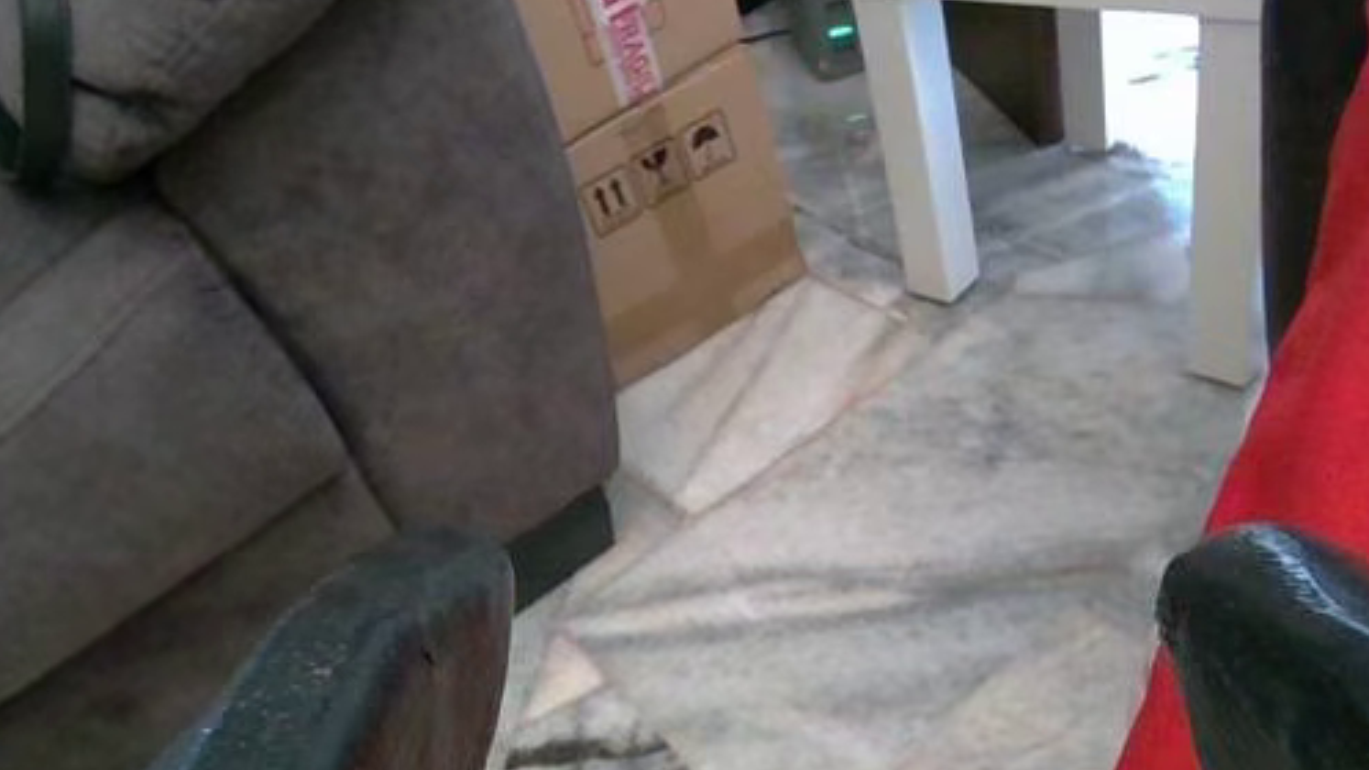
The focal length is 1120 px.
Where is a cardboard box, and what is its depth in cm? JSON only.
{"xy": [680, 180], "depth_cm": 98.7}
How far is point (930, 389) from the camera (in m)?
0.952
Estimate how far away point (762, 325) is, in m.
1.075
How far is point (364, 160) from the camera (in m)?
0.639
